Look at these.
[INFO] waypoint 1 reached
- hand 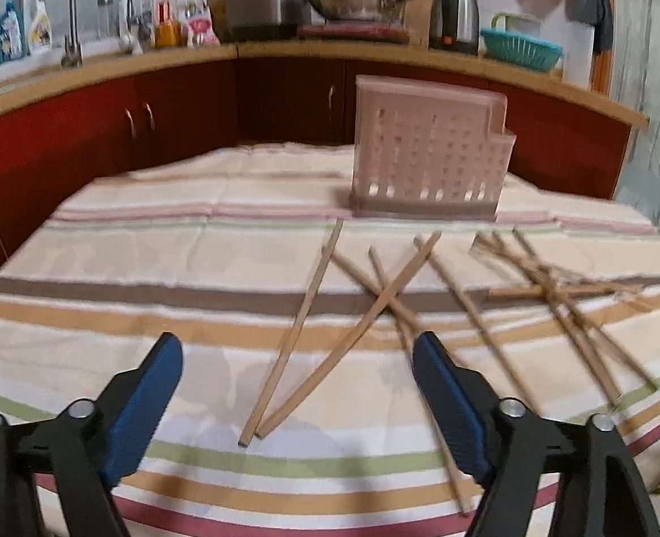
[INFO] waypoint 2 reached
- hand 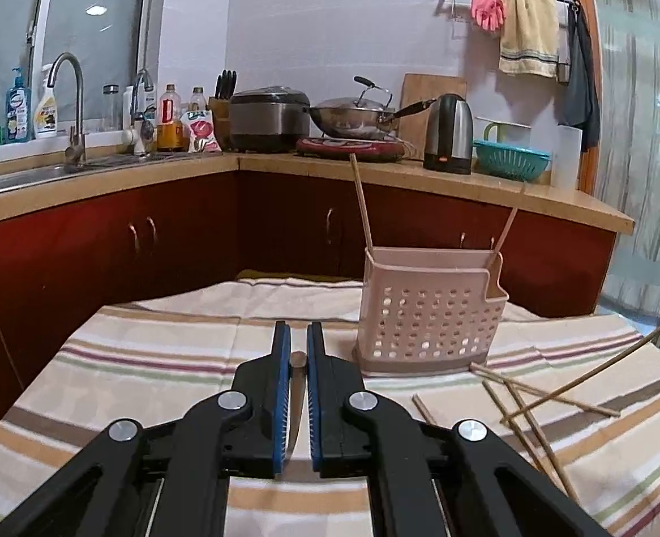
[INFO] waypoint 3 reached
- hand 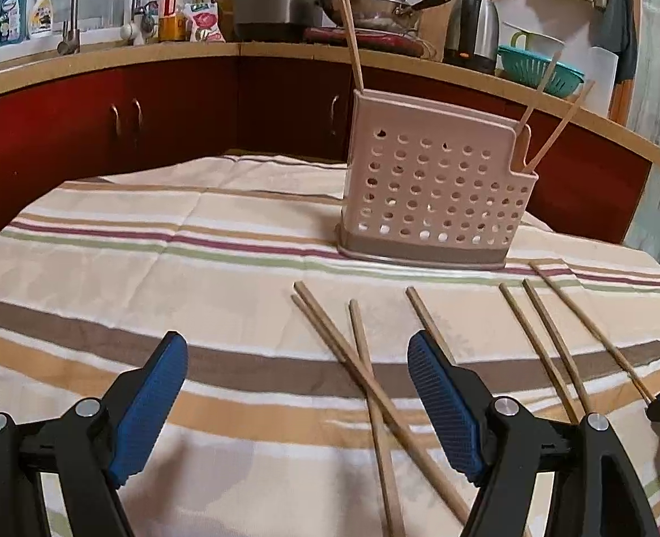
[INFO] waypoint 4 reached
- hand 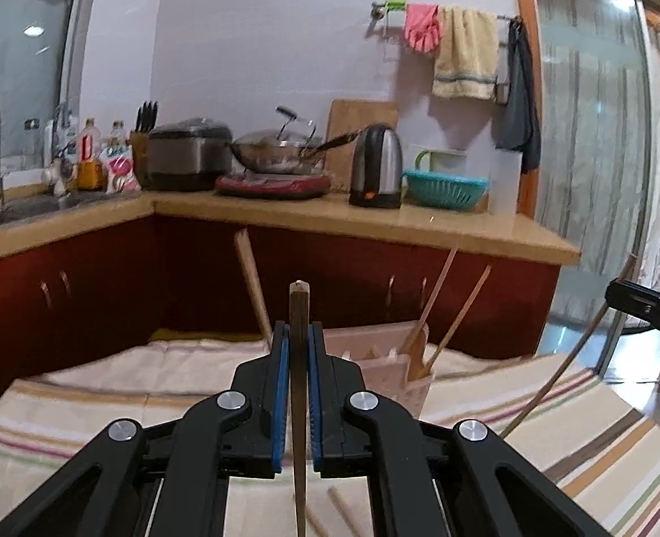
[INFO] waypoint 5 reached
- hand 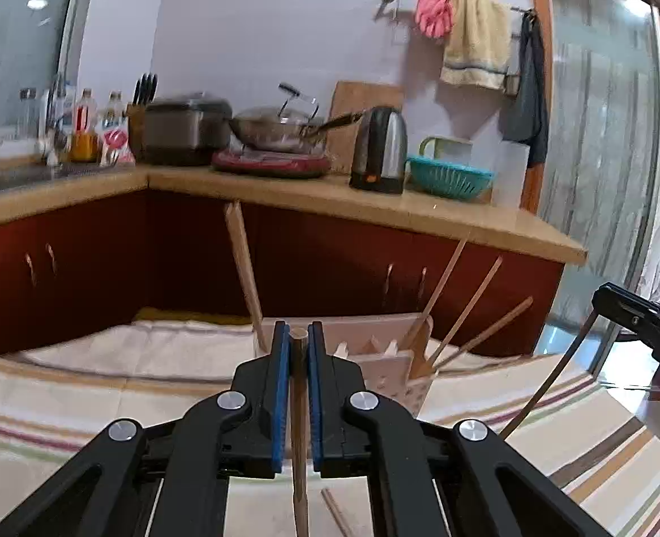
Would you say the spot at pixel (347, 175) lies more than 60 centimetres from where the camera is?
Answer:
Yes.
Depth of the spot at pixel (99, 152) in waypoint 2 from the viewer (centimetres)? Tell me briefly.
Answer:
Approximately 104.8 centimetres.
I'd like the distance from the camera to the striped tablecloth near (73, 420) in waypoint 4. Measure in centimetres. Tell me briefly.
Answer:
Depth: 33.2 centimetres.
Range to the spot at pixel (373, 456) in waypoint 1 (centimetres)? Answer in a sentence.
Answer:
It's about 17.2 centimetres away.
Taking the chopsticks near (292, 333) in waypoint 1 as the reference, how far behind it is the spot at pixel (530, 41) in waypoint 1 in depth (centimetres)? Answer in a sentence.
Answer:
It's 47.5 centimetres deeper.
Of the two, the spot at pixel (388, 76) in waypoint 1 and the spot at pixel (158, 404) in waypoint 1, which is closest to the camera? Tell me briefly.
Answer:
The spot at pixel (158, 404) in waypoint 1, it seems.
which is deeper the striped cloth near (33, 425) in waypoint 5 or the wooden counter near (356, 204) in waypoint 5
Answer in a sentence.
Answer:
That's the wooden counter.
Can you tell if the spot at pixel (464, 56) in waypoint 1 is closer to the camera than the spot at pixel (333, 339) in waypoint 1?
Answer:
No.
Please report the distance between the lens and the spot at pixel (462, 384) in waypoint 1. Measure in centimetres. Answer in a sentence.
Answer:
Its depth is about 8.7 centimetres.
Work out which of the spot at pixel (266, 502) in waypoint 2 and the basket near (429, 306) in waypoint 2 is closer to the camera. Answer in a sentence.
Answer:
The spot at pixel (266, 502) in waypoint 2 is closer.
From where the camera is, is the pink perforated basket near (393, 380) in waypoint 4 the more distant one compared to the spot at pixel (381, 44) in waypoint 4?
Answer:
No.
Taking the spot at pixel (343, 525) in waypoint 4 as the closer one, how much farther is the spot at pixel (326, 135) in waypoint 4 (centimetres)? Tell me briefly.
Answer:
Around 99.6 centimetres, I think.
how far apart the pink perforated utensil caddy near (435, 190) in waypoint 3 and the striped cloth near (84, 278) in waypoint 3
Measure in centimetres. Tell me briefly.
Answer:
~31.2 centimetres
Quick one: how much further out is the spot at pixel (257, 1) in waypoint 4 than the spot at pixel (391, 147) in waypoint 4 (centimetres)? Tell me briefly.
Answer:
Roughly 29.4 centimetres farther from the camera.
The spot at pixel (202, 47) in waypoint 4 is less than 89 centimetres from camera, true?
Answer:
No.
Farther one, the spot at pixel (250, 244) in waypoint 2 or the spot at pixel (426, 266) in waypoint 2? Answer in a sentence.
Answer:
My answer is the spot at pixel (250, 244) in waypoint 2.
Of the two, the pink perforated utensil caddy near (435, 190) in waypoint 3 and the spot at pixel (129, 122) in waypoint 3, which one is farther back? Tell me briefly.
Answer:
The spot at pixel (129, 122) in waypoint 3.
